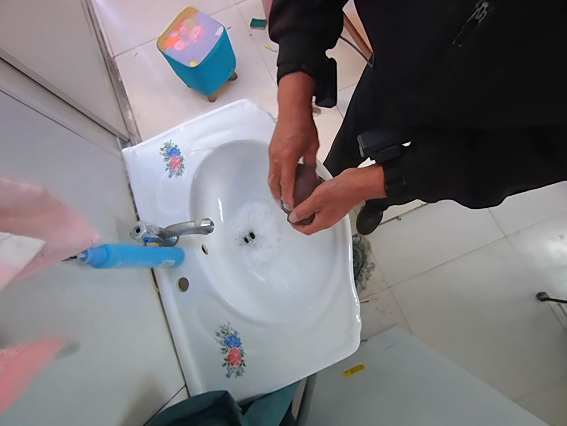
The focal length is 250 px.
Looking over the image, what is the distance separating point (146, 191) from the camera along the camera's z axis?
1.796 feet

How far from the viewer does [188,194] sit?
0.559m

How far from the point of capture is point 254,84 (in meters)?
1.395

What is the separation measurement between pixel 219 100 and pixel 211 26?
0.318 m

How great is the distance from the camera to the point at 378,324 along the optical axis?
43.99 inches

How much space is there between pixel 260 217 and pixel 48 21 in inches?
61.72

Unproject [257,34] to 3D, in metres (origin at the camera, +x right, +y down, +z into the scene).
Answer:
(-0.146, -1.005, 1.415)

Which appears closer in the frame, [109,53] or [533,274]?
[533,274]

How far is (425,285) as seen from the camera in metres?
1.159

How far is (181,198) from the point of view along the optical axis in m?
0.552

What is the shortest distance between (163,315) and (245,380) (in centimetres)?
20.0

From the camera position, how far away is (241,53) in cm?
139.4

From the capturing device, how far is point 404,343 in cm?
106.3

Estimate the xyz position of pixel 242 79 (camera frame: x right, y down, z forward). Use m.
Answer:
(-0.223, -0.728, 1.371)

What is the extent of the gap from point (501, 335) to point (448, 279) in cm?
27.7

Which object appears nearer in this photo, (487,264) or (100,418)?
(100,418)

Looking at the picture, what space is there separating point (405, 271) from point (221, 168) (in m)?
1.005

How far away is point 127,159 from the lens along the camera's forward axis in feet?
1.882

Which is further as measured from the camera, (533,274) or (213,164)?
(533,274)

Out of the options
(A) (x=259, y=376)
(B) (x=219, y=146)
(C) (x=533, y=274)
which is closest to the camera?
(A) (x=259, y=376)

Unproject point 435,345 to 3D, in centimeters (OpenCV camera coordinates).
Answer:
(63.0, 54.8, 103.5)

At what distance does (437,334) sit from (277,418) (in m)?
0.947

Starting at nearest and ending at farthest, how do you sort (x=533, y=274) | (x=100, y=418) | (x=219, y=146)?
(x=100, y=418), (x=219, y=146), (x=533, y=274)
